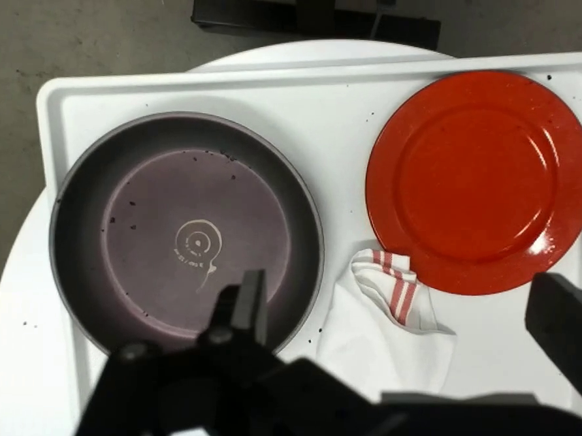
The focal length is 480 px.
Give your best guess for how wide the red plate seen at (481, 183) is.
About 26.0 cm
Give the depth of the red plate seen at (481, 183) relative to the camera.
About 56.8 cm
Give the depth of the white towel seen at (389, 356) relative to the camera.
About 60.8 cm
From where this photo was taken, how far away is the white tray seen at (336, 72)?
About 54.5 cm
